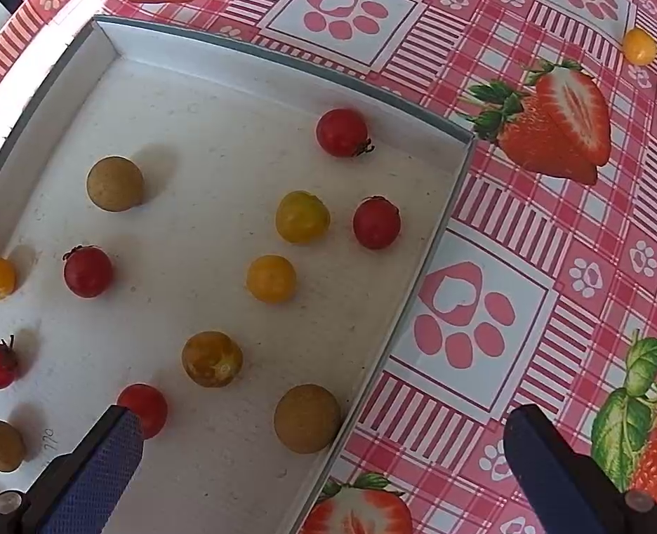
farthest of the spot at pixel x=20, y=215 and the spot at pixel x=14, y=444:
the spot at pixel x=20, y=215
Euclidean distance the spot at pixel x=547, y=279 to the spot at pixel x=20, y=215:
275 mm
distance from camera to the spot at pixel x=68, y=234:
191 mm
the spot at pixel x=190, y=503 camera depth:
164 mm
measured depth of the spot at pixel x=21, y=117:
173 mm
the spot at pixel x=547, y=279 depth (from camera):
181 mm
